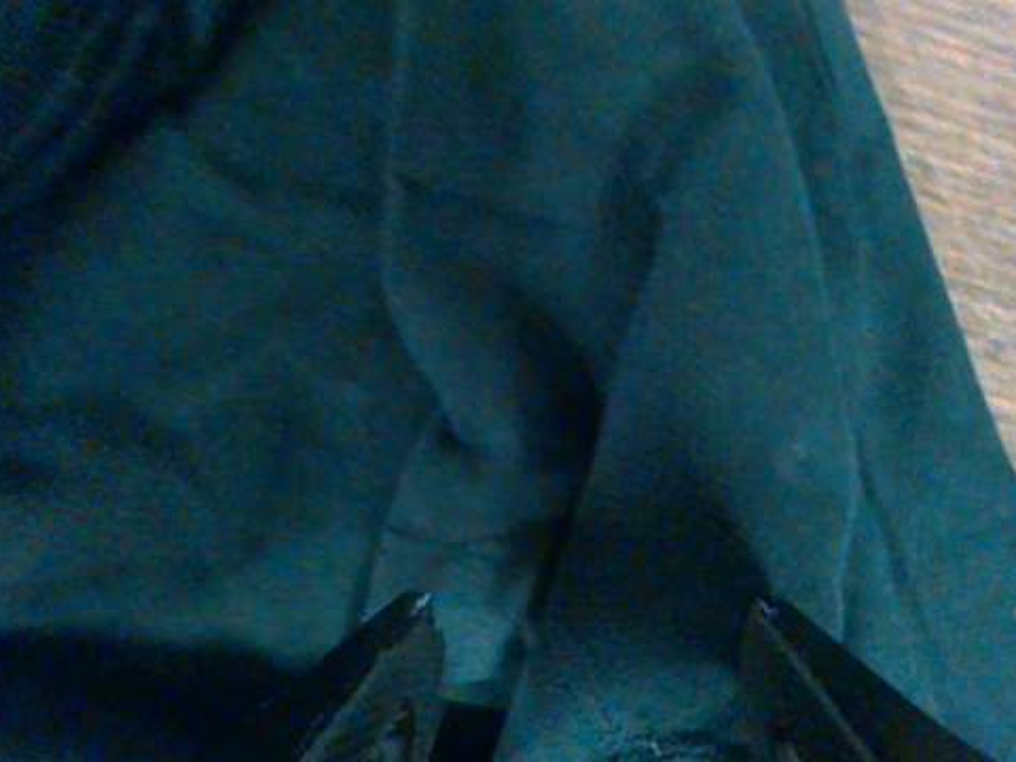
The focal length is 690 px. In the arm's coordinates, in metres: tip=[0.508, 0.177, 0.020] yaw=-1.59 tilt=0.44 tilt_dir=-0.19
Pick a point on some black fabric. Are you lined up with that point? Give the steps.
Black fabric: at (460, 271)
Spot straight below the gripper: (581, 601)
Gap right in the picture ≈ -0.019 m
Gap up in the picture ≈ 0.052 m
Picture right, in the arm's axes = (cos(yaw), sin(yaw)) = (cos(-1.59), sin(-1.59)) = (-0.019, -1.000)
Picture up, in the arm's axes = (-sin(yaw), cos(yaw)) = (1.000, -0.019)
Move = gap right * picture right + gap up * picture up = -0.019 * (-0.019, -1.000) + 0.052 * (1.000, -0.019) = (0.052, 0.018) m
Goal = tip + move = (0.508, 0.177) + (0.052, 0.018) = (0.560, 0.195) m
Length of the move = sqrt(0.052^2 + 0.018^2) = 0.055 m
Lined up (within 0.02 m)? 0.055 >= 0.02, so no
